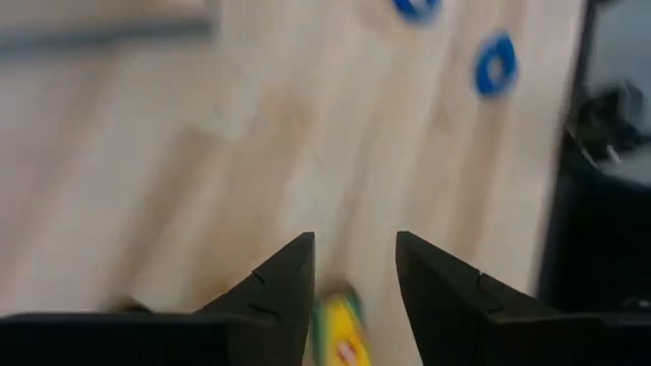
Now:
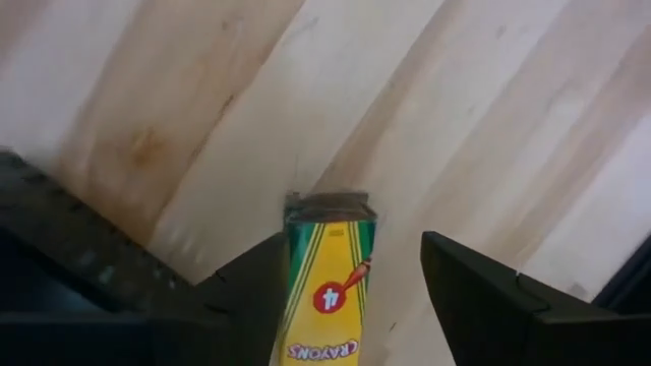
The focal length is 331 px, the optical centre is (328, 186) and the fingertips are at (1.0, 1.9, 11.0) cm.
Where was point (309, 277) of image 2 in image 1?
[331, 334]
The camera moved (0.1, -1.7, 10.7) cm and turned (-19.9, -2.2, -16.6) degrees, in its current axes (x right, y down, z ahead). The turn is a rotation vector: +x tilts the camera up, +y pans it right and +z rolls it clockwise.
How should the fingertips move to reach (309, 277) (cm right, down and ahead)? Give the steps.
Same point in image 1: (331, 334)
Lens distortion: small
Without the rotation = (331, 334) rotated by (19.9, 2.2, 16.6) degrees = (320, 209)
Disparity in y = 209 − 277 = -68 px
Pixels from centre = 209 − 186 = 23 px
Depth = (focal length × move down − pixels from centre × move ahead) / disparity = (331 × (-1.7) − 23 × 10.7) / (-68) = (-562.7 − 246.1) / (-68) = -808.8 / (-68) = 11.9 cm
Right of the camera = (x − centre x) × depth / focal length = (309 − 328) × 11.9 / 331 = -0.7 cm
Down from the camera = (y − centre y) × depth / focal length = (277 − 186) × 11.9 / 331 = 3.3 cm
Offset = (right, down, depth) − fingertips = (-0.7, 3.3, 11.9) − (1.0, 1.9, 11.0) = (-1.7, 1.4, 0.9) cm
Between the fingers? maybe
